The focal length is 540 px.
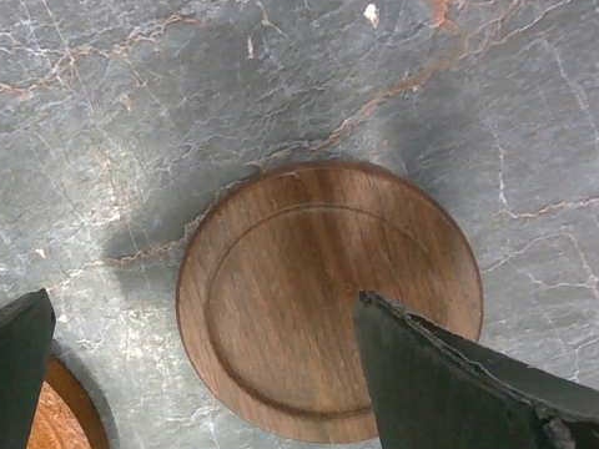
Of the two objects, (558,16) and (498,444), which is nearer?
(498,444)

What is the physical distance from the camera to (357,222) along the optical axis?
0.154 meters

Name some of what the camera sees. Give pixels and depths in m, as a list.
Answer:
- darker brown coaster (330,296): 0.159 m

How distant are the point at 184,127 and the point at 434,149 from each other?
7.1 centimetres

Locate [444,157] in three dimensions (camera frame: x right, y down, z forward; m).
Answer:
(0.039, -0.018, 0.159)

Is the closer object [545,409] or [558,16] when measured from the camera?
[545,409]

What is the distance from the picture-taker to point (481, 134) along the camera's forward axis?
0.157 meters

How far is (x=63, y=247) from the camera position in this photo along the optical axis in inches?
6.52

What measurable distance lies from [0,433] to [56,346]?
76 millimetres

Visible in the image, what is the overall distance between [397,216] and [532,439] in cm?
8.4

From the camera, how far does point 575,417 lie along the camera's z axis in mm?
68

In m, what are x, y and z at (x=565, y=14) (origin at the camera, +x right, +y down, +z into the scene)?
(0.066, -0.053, 0.150)

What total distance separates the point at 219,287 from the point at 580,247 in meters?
0.102

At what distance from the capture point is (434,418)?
10.3 centimetres

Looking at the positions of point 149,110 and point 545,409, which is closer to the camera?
point 545,409

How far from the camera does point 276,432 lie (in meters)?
0.172

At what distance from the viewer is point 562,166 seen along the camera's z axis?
160 mm

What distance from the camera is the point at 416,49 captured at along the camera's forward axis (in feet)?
0.499
